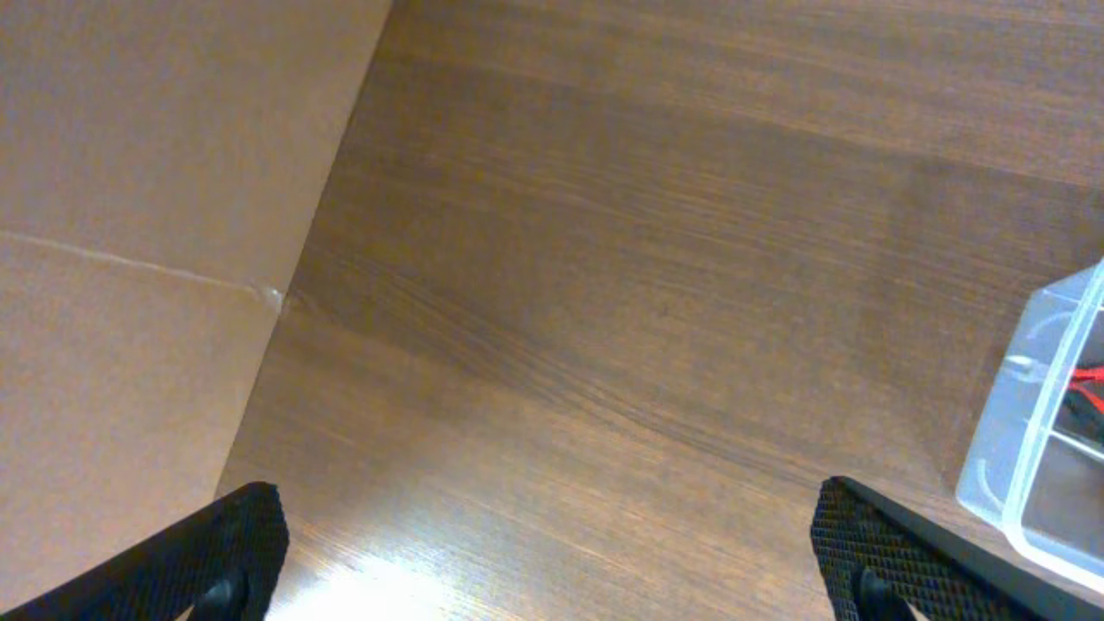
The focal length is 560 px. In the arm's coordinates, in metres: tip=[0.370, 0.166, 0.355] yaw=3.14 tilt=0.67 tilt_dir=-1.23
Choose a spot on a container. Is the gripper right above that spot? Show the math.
Container: pixel (1022, 428)
Where the gripper would land: (672, 430)
Offset right in the picture ~ 0.203 m
Offset up in the picture ~ 0.006 m
Picture right, in the arm's axes = (cos(yaw), sin(yaw)) = (cos(3.14), sin(3.14)) = (-1.000, 0.002)
Picture up, in the arm's axes = (-sin(yaw), cos(yaw)) = (-0.002, -1.000)
Move = offset right * picture right + offset up * picture up = 0.203 * (-1.000, 0.002) + 0.006 * (-0.002, -1.000) = (-0.203, -0.006) m
New position = tip + move = (0.370, 0.166) + (-0.203, -0.006) = (0.167, 0.160) m
Distance to move = sqrt((-0.203)**2 + (-0.006)**2) = 0.203 m
Lined up (within 0.02 m)? 0.203 >= 0.02, so no
